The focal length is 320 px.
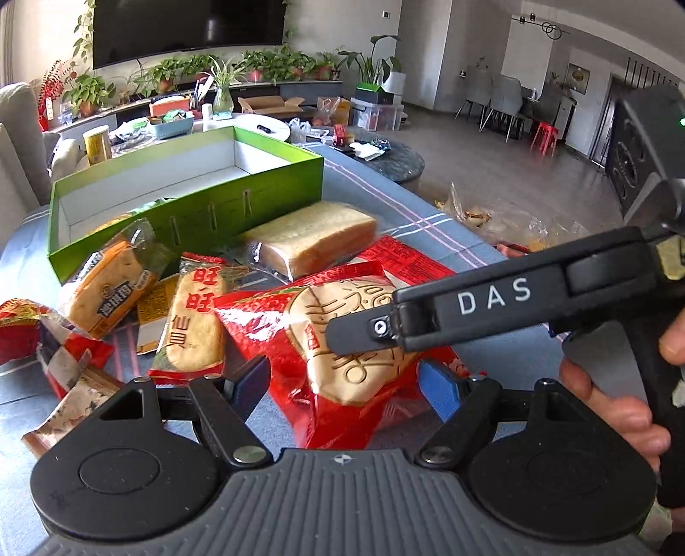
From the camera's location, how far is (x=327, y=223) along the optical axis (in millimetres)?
288

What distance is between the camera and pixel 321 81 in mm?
2433

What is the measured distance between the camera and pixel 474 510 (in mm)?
43

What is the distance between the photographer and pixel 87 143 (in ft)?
2.138

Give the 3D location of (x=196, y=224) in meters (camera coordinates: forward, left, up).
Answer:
(0.249, 0.123, 0.051)

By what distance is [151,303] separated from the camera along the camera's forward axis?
21.2 cm

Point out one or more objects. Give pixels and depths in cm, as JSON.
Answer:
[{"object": "orange bread packet", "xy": [109, 286], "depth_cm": 18.2}, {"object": "blue striped counter", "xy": [463, 239], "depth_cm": 34.5}, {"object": "rice cracker packet", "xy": [192, 316], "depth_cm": 19.1}, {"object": "wrapped bread slices", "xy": [312, 238], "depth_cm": 26.5}, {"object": "green box", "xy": [188, 205], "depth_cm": 23.3}, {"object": "big red cake packet", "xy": [346, 381], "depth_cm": 14.0}]

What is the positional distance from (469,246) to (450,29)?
4.524 m

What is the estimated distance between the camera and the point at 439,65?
3.420 m

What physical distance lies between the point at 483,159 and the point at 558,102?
134.21 inches

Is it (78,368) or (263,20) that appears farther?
(263,20)

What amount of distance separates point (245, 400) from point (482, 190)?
89.09 inches

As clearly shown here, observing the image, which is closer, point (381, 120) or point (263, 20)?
point (263, 20)

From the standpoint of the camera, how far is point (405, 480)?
5.2cm

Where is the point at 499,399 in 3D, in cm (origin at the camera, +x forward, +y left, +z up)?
(8.6, -4.9, -3.5)

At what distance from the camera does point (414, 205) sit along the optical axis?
400mm

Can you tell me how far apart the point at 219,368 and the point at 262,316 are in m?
0.049

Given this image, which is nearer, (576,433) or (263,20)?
(576,433)
